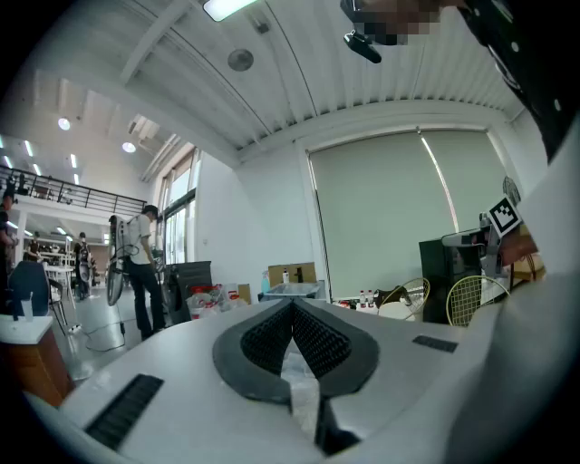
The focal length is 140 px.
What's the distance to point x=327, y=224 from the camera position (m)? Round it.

About 1.70 m.

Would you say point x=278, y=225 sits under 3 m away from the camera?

yep

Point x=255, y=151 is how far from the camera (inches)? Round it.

Its depth is about 76 in.

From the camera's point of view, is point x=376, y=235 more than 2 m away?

nope

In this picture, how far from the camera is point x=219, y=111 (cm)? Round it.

It's about 127 cm away.

